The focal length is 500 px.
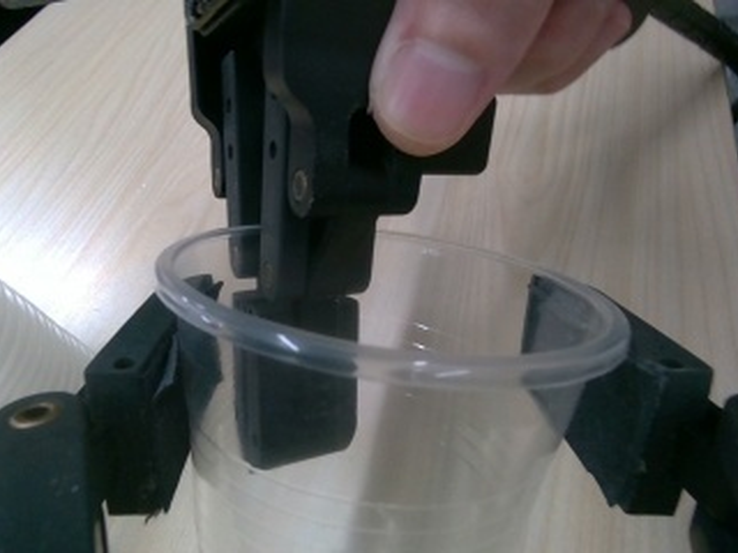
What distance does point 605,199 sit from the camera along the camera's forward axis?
0.209 meters

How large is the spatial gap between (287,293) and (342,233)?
0.054 feet

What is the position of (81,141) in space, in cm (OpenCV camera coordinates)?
(-19.6, -9.2, 32.3)

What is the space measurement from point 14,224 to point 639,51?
0.357 meters

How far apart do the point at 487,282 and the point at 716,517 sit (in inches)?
2.11

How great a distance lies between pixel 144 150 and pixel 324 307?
26.9 cm

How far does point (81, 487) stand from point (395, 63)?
6.7 centimetres

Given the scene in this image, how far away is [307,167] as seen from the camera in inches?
3.40

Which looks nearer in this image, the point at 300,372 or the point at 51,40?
the point at 300,372

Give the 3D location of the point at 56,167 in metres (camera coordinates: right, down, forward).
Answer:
(-0.207, -0.073, 0.312)

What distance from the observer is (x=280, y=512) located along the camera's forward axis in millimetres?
68

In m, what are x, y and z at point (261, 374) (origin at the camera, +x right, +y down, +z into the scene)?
(-0.013, 0.012, 0.060)

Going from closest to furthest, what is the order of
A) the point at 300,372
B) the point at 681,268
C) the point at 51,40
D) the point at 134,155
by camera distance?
1. the point at 300,372
2. the point at 681,268
3. the point at 134,155
4. the point at 51,40

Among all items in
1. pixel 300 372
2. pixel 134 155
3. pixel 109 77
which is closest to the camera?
pixel 300 372

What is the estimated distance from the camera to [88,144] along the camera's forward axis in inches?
12.59

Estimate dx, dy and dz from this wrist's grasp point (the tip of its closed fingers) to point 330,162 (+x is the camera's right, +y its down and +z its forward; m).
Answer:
(-0.005, -0.027, -0.029)

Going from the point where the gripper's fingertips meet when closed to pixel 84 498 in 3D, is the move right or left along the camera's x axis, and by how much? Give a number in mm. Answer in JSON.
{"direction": "left", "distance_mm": 27}

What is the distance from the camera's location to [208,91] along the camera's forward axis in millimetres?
125

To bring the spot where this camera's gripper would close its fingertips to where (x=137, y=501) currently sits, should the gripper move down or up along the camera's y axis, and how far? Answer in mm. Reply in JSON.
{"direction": "down", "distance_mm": 25}

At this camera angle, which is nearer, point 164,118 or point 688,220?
point 688,220

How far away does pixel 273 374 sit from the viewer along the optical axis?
0.195ft

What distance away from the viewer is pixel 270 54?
0.085 metres

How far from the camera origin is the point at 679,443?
7.4 cm

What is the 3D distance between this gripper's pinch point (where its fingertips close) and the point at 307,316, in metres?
0.033

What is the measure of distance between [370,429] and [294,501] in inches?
0.66

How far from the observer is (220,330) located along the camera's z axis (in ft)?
0.198

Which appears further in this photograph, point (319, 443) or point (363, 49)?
point (363, 49)
